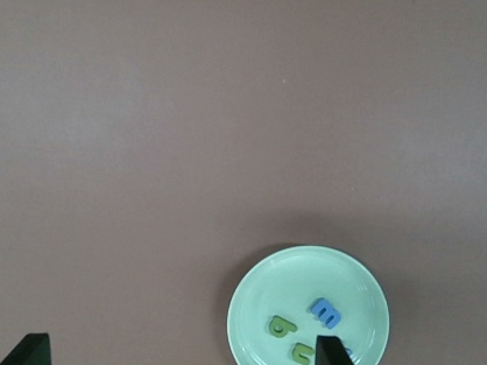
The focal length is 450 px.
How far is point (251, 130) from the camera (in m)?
0.570
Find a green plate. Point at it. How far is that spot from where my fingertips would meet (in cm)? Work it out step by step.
Where the fingertips would meet: at (182, 361), depth ≈ 16.4 cm
Green plate: at (260, 301), depth ≈ 57.9 cm
Ahead = object depth - fingertip depth = 57.9 - 16.4 = 41.5 cm
Right of the fingertips ≈ 7.3 cm
Down from the fingertips ≈ 8.0 cm
Total distance = √(ahead² + right² + down²) = √(41.5² + 7.3² + 8.0²) = 42.9 cm
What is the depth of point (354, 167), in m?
0.573
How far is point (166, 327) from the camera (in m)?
0.586
